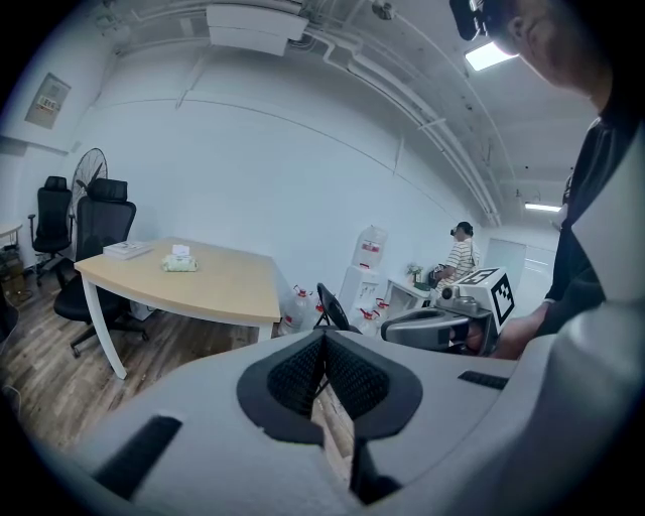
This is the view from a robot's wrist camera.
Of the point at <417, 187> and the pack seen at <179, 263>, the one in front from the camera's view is the pack seen at <179, 263>.
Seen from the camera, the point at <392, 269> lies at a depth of 6.7 feet.
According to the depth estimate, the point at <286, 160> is 4.4 feet from the camera.
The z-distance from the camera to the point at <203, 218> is 3.8 feet.
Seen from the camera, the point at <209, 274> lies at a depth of 2.3 feet.
